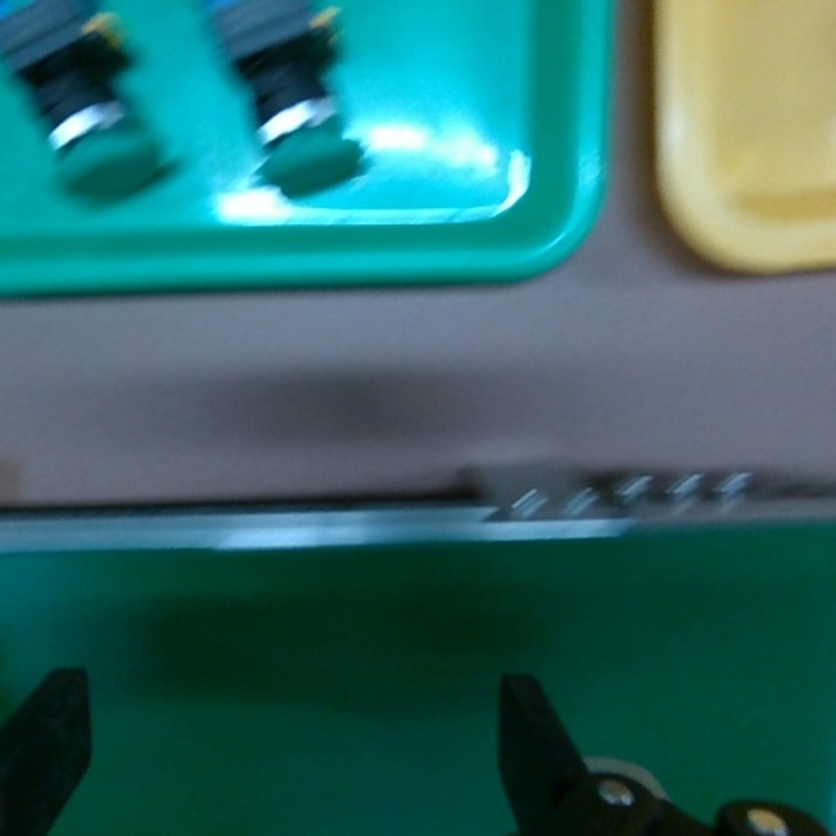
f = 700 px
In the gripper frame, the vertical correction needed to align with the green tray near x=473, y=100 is 16.5 centimetres up.
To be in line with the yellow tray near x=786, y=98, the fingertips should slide 16.0 centimetres right.
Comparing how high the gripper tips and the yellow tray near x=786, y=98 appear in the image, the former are lower.
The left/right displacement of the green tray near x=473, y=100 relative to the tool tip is 5.5 centimetres right.
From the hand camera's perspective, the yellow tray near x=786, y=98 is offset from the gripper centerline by 16.5 centimetres up.
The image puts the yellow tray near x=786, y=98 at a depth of 23.4 centimetres.
